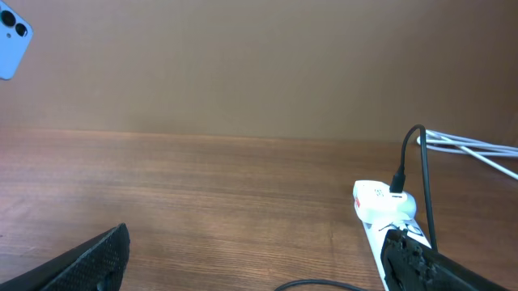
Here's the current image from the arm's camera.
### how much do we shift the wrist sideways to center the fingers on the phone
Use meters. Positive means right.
-0.215

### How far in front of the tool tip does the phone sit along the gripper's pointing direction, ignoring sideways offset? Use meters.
0.179

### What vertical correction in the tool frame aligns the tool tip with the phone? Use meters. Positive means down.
-0.070

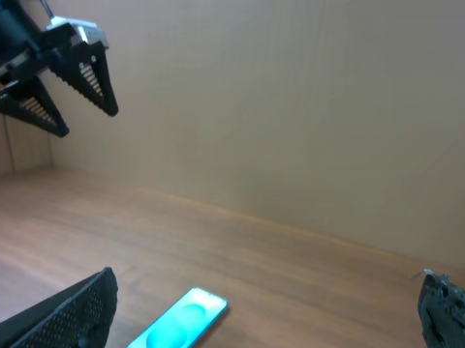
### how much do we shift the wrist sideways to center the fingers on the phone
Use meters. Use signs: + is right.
-0.120

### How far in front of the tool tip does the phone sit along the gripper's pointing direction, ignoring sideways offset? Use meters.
0.223

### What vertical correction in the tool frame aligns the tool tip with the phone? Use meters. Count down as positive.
0.292

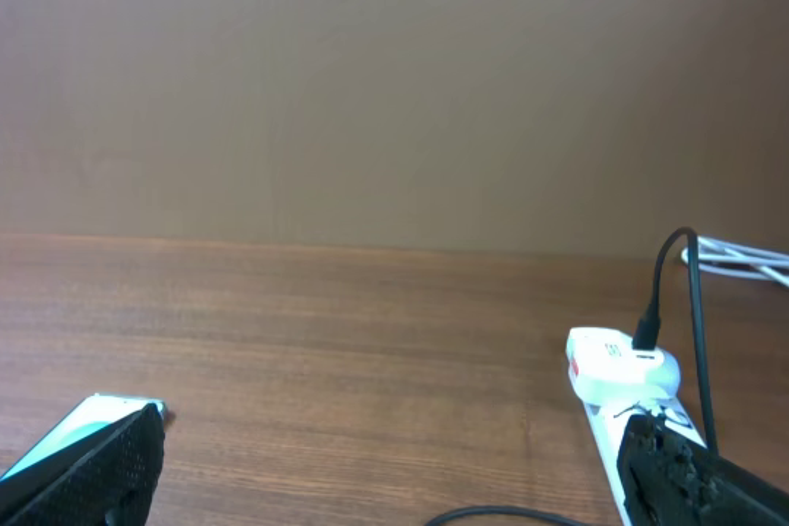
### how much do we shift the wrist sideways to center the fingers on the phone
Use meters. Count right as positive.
-0.220

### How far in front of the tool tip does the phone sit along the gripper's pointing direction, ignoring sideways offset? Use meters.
0.200

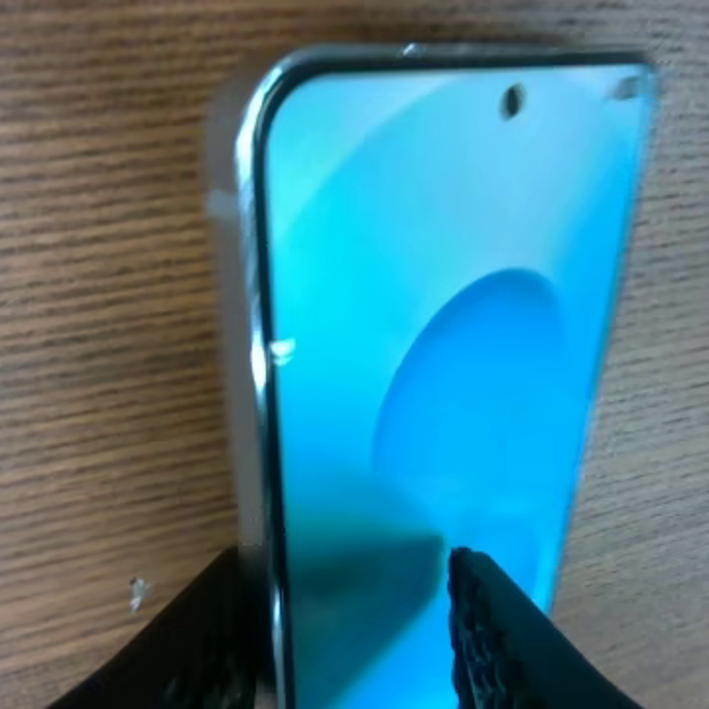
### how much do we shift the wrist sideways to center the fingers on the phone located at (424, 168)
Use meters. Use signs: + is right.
0.008

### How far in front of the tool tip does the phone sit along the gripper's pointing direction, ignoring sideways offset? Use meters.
0.006

